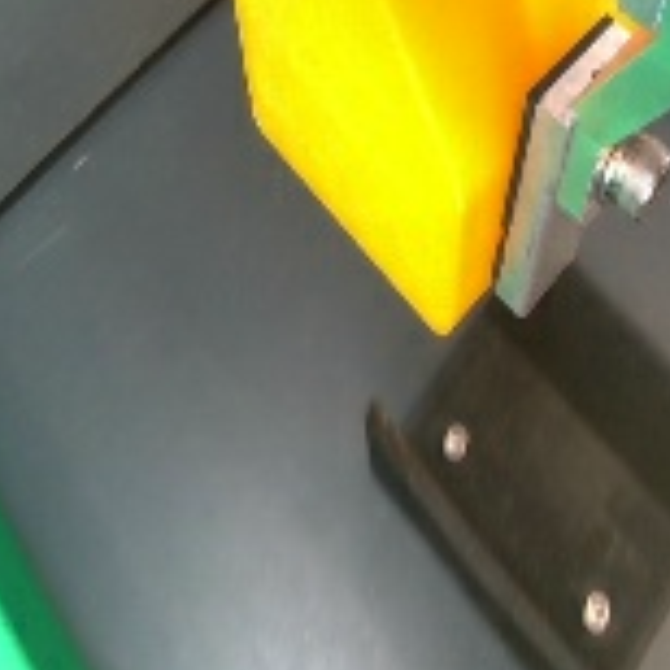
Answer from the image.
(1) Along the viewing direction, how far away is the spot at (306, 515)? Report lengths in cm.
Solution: Around 30.6 cm.
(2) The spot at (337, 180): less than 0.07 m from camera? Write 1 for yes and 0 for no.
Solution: 0
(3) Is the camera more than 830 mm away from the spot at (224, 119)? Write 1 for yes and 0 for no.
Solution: 0
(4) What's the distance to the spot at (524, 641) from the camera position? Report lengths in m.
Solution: Its depth is about 0.247 m.
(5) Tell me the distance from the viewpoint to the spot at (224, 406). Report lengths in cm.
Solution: It's about 32.3 cm away.
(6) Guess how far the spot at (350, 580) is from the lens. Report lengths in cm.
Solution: 29.8 cm from the camera.
